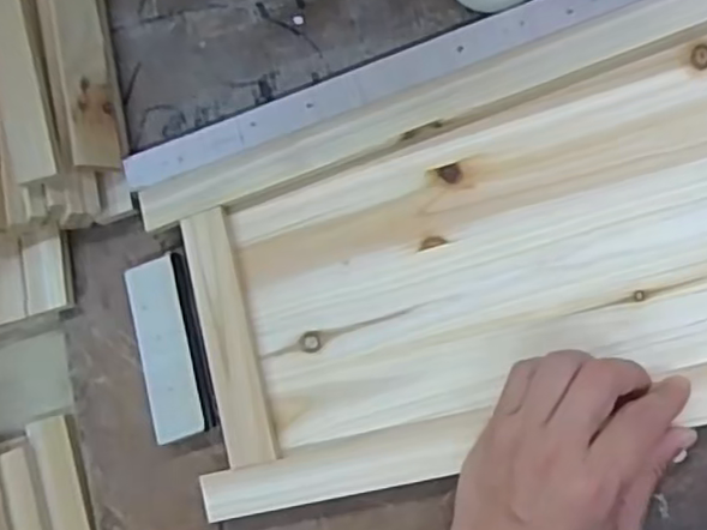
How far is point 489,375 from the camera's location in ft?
1.403

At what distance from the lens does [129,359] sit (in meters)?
0.496

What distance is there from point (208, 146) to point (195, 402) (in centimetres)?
16.0

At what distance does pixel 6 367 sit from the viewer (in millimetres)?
520

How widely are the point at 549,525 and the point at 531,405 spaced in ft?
0.187

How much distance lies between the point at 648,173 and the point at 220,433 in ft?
0.958

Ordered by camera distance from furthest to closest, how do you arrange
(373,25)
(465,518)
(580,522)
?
(373,25) → (465,518) → (580,522)

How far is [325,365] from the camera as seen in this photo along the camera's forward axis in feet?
1.481

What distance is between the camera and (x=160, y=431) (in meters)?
0.470

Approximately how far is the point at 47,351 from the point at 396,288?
0.244 m

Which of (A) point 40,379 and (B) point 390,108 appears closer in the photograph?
(B) point 390,108

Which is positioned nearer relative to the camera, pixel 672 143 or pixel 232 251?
pixel 672 143

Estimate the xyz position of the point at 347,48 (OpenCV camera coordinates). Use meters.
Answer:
(-0.002, -0.140, 0.498)

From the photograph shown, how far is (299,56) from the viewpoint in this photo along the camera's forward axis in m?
0.504

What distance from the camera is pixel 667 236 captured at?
41.3 centimetres

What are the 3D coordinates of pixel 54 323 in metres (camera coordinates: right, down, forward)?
(-0.198, 0.039, 0.527)

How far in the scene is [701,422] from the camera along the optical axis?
0.391 metres

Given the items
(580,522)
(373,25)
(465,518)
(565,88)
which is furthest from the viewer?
(373,25)

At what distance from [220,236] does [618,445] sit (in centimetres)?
26.4

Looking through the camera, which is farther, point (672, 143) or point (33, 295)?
point (33, 295)

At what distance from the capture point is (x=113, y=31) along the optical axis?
538 millimetres

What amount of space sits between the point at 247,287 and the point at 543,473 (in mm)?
210

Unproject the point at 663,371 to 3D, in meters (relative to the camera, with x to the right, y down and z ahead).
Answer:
(0.171, 0.059, 0.405)
